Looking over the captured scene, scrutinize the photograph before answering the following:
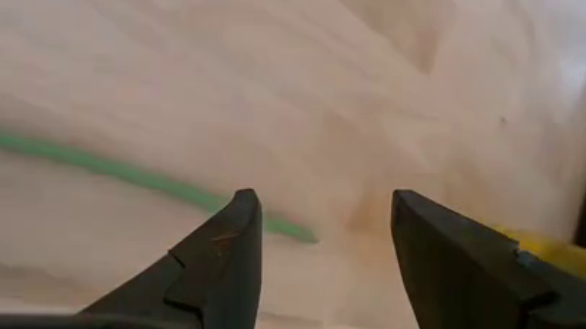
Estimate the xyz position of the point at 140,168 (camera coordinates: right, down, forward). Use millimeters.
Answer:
(-52, 1, 159)

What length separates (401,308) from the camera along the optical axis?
279 mm

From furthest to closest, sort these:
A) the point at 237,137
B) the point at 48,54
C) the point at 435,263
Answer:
the point at 237,137, the point at 48,54, the point at 435,263

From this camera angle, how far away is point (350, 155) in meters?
0.23

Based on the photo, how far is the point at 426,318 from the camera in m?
0.09

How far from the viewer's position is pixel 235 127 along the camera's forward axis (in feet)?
0.60

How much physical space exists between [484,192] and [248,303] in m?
0.27

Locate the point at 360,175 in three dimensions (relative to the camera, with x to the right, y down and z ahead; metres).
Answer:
(0.033, 0.005, 0.234)

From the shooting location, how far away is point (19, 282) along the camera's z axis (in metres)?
0.14

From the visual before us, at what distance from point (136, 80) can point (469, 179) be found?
0.23 meters

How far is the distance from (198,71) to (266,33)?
0.110ft

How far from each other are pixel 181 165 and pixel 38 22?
0.215ft

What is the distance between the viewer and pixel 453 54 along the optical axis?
269 mm

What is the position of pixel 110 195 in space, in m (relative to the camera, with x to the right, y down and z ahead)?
(-0.061, 0.010, 0.154)

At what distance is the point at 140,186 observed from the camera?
161mm

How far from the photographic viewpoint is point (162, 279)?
2.58 inches

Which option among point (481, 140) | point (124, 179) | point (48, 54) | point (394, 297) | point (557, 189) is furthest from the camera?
point (557, 189)

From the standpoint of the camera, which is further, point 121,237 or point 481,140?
point 481,140

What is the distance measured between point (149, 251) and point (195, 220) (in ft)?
0.07

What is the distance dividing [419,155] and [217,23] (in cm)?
14.5

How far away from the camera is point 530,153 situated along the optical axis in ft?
1.17
